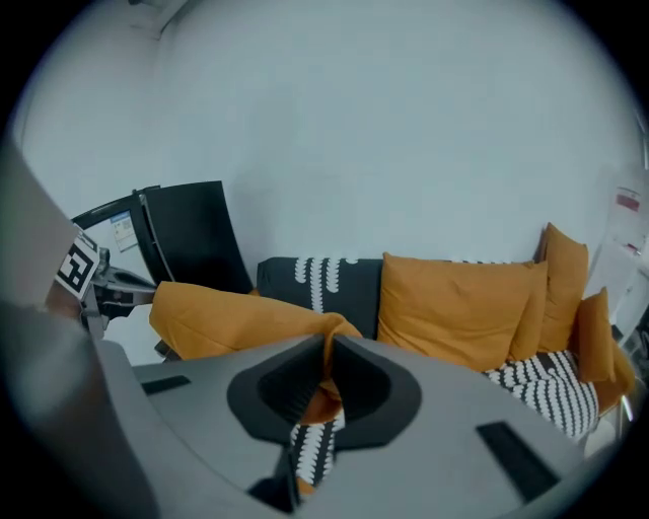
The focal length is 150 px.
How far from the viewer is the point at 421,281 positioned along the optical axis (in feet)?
1.186

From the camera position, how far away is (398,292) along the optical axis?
0.384m

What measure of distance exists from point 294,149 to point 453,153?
0.513m

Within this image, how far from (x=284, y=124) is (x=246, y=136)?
0.560 feet

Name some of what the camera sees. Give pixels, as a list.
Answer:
- cushion (233, 314)

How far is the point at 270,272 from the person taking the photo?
0.631 meters

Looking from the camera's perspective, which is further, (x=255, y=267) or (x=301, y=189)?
(x=255, y=267)

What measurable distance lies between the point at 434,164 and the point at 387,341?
1.831 feet

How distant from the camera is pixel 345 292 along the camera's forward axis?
544 mm

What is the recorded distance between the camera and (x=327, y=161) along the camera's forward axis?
0.449 m

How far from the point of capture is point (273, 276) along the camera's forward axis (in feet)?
2.055

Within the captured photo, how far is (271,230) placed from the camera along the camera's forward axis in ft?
2.025

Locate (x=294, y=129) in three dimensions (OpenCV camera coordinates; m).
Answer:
(-0.110, -0.444, 0.418)

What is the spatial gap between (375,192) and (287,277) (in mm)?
454

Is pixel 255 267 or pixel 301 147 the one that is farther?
pixel 255 267

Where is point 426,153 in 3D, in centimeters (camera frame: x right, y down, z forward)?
(29.8, -32.2, 35.7)

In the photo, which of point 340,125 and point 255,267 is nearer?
point 340,125

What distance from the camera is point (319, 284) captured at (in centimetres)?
57.0
